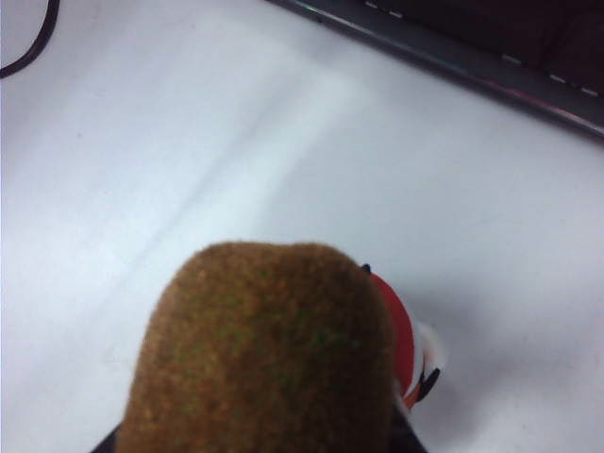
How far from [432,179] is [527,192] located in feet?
0.110

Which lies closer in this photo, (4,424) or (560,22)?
(560,22)

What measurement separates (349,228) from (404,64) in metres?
0.070

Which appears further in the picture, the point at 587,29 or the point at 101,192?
the point at 101,192

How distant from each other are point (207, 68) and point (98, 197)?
7.8 cm

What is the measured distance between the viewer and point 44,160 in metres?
0.211

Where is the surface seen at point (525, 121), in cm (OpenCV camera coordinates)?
(8.2, -3.9, 16.2)

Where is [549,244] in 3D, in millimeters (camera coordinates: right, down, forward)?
(87, 7, 155)

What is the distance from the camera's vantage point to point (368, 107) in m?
0.176

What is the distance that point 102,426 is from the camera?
7.38 inches

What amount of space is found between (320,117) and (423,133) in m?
0.043

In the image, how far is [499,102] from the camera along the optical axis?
0.540ft

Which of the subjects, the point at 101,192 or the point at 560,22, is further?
the point at 101,192

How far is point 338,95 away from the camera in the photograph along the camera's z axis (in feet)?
0.590

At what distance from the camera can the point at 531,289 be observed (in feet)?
0.507

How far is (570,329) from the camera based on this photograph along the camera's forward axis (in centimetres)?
15.0

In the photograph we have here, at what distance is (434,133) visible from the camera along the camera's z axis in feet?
0.554

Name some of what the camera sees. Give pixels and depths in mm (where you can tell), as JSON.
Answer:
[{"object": "doll", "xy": [406, 334]}, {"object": "kiwi", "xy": [265, 350], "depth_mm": 65}]
